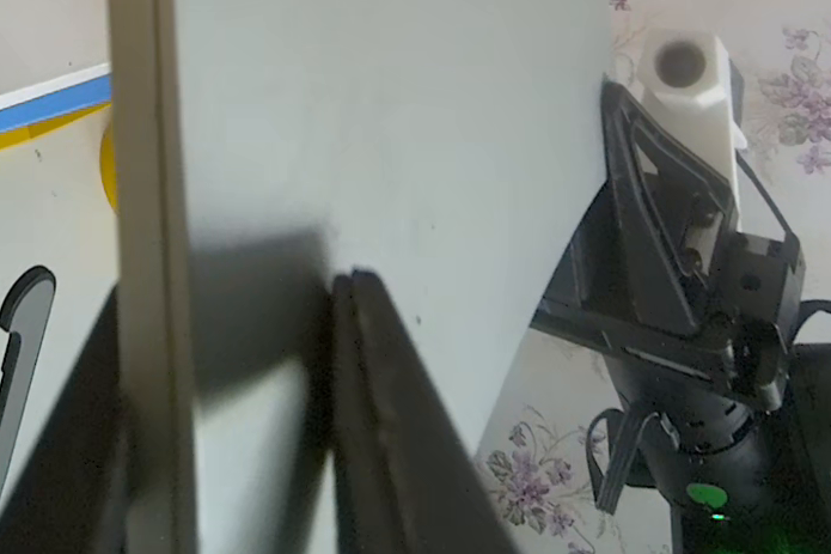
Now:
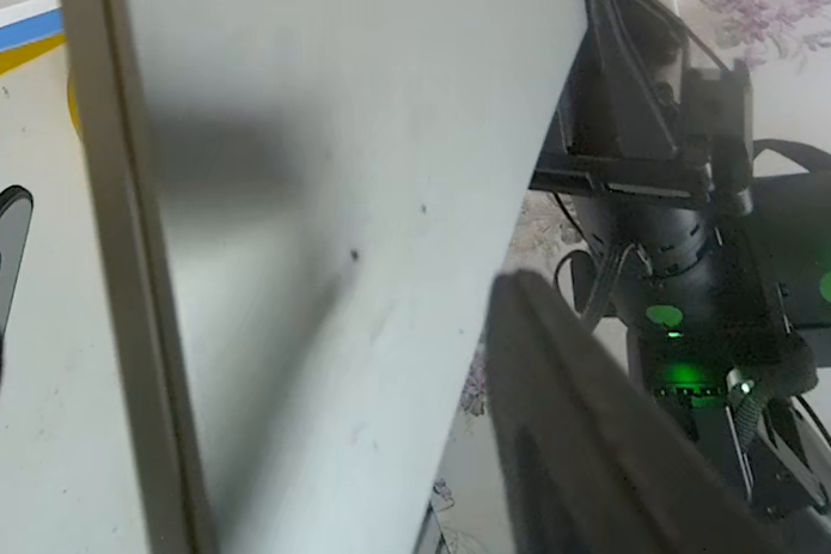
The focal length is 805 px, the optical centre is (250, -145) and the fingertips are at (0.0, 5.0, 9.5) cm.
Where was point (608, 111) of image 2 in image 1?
[625, 271]
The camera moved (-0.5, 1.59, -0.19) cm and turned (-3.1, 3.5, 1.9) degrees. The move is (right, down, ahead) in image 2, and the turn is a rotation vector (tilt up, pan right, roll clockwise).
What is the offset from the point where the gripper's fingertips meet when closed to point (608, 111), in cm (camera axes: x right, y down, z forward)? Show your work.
Same point in image 1: (625, 271)
Lens distortion: small, but non-square pixels can throw off triangulation
Depth by eye ≈ 32.0 cm
Right of the camera ≈ 14.2 cm
Down from the camera ≈ 9.5 cm
From the fingertips = (right, down, depth) - fingertips = (14.2, 9.5, 32.0) - (0.0, 5.0, 9.5) = (14.2, 4.5, 22.5) cm
Would the fingertips close on that exact spot? no
